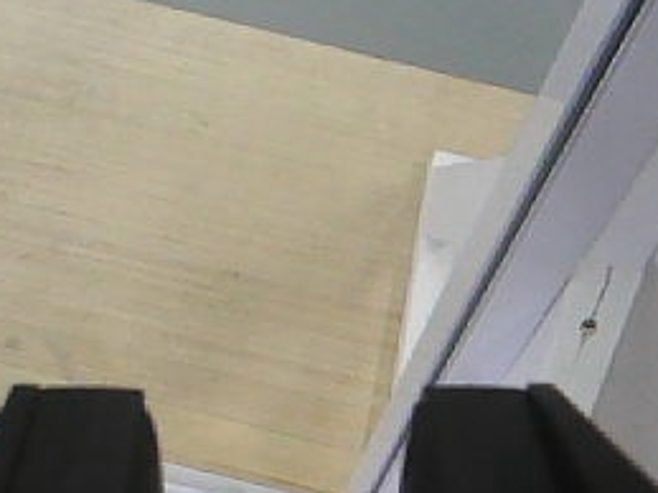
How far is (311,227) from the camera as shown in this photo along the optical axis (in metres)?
1.27

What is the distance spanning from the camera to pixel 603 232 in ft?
1.95

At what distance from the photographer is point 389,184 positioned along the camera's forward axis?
1.31 meters

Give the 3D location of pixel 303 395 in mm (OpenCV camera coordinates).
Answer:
(-23, 135, 1167)

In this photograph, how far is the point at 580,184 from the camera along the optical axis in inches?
22.29

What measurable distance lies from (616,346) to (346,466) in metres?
0.55

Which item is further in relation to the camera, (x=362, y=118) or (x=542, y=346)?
(x=362, y=118)

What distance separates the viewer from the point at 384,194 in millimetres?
1304

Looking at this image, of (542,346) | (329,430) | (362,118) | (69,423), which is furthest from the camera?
(362,118)

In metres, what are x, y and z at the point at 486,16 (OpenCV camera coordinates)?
(0.189, -0.275, 1.496)

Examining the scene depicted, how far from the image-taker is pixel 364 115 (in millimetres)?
1360

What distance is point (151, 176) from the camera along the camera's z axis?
127.0 cm

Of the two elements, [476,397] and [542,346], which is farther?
[542,346]

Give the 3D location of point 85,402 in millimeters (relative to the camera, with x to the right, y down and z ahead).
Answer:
(-22, 14, 114)

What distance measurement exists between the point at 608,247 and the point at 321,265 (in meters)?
0.66

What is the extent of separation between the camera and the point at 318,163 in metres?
1.31

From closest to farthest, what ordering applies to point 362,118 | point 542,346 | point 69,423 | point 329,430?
point 69,423
point 542,346
point 329,430
point 362,118

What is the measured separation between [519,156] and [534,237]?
0.215ft

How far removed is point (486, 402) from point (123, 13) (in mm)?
1319

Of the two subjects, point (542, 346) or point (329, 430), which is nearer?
point (542, 346)

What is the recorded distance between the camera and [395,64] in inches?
55.49

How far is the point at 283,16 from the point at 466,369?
808 mm

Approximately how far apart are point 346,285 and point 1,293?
0.33 metres
